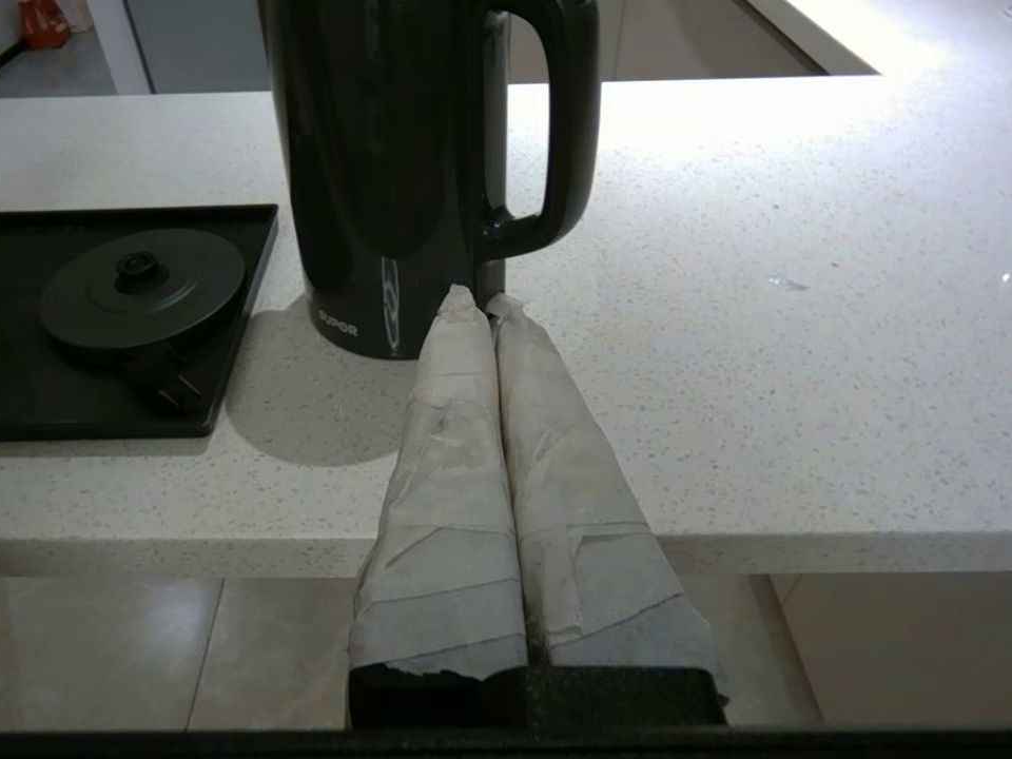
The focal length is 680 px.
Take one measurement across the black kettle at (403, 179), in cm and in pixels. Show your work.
Real size ≈ 16.3 cm
Edge pixels: (289, 179), (591, 179)
Size in the image = 591 - 289 = 302 px
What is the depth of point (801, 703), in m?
1.021
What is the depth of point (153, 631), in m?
1.210
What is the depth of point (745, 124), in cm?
64.7
